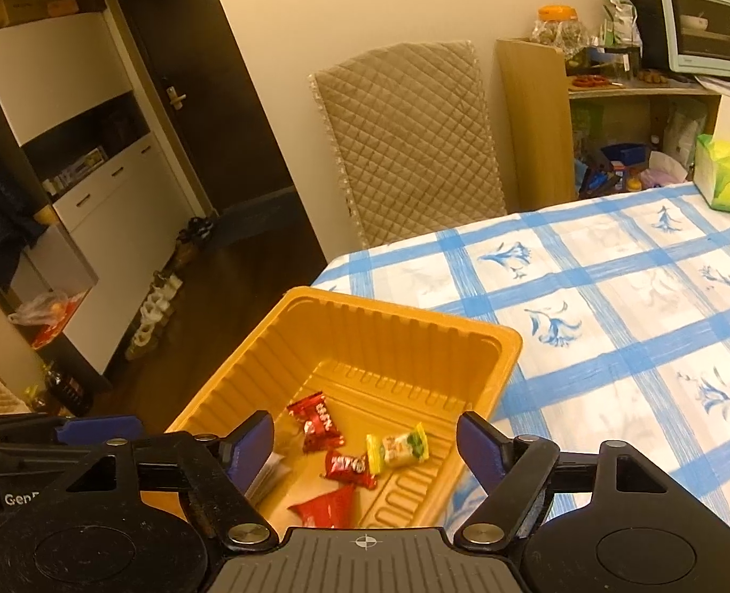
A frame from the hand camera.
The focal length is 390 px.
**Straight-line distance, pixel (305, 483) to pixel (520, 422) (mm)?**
approx. 170mm

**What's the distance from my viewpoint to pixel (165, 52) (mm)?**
approx. 2236mm

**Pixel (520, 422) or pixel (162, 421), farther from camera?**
pixel (162, 421)

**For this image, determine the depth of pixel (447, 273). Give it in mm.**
approx. 433mm

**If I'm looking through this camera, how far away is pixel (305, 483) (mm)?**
approx. 282mm

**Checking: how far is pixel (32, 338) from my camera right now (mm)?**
approx. 1494mm

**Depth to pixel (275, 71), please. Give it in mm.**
approx. 1048mm

